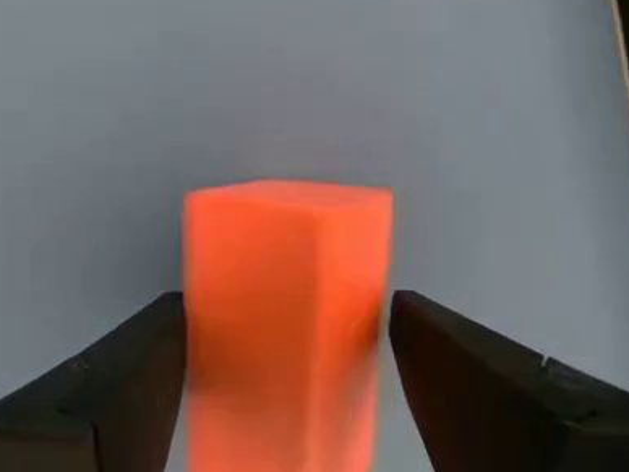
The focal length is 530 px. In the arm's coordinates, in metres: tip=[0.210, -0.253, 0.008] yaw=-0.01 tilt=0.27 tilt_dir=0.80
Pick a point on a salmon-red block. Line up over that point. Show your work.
Salmon-red block: pixel (287, 333)
Going straight down, the gripper lands at: (288, 310)
Offset right in the picture ~ -0.006 m
Offset up in the picture ~ 0.004 m
Picture right, in the arm's axes = (cos(yaw), sin(yaw)) = (cos(-0.01), sin(-0.01)) = (1.000, -0.010)
Picture up, in the arm's axes = (-sin(yaw), cos(yaw)) = (0.010, 1.000)
Move = offset right * picture right + offset up * picture up = -0.006 * (1.000, -0.010) + 0.004 * (0.010, 1.000) = (-0.006, 0.004) m
New position = tip + move = (0.210, -0.253) + (-0.006, 0.004) = (0.204, -0.249) m
Distance to move = sqrt((-0.006)**2 + 0.004**2) = 0.007 m
Already lined up (within 0.02 m)? 0.007 < 0.02, so yes
